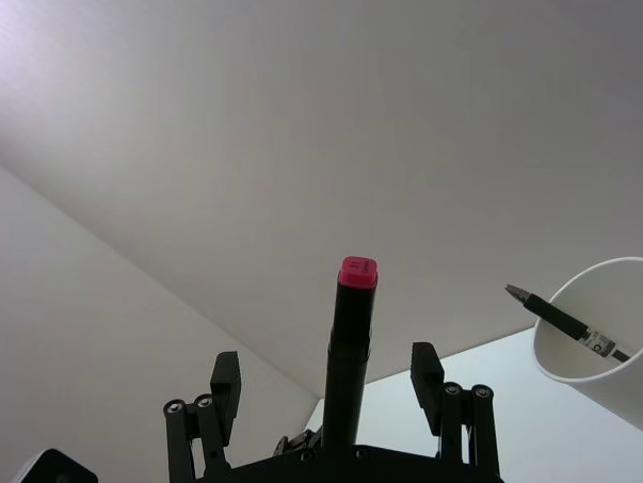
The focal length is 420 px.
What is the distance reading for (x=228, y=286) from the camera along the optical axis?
2.491ft

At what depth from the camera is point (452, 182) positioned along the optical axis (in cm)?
40.2

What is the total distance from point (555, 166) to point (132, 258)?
782 millimetres

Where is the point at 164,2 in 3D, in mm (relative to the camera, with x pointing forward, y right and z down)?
(398, -151, -231)

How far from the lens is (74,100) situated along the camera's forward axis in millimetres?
569

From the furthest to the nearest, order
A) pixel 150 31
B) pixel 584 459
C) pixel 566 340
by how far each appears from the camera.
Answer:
1. pixel 150 31
2. pixel 584 459
3. pixel 566 340

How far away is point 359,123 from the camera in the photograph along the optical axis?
1.313 feet

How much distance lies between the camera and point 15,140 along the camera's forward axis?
73.5cm

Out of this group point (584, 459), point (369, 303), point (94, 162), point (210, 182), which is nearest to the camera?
point (369, 303)

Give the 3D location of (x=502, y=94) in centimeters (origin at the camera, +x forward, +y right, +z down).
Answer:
(32.4, 14.0, -11.4)

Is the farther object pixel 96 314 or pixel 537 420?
pixel 96 314

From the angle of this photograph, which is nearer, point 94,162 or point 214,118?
point 214,118

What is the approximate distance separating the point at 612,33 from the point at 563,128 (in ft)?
0.233

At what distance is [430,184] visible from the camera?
414 mm

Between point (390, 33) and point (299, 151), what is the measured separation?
0.548 ft

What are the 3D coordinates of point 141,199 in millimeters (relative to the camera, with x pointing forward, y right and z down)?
(679, -295, -68)

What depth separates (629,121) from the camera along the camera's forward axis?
0.299 meters

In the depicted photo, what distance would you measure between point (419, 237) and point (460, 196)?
3.04 inches

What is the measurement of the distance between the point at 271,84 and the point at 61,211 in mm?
587

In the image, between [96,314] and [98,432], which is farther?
[96,314]

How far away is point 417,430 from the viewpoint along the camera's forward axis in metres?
0.543

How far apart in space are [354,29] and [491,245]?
0.820 feet

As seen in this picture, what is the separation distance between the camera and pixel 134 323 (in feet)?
2.503
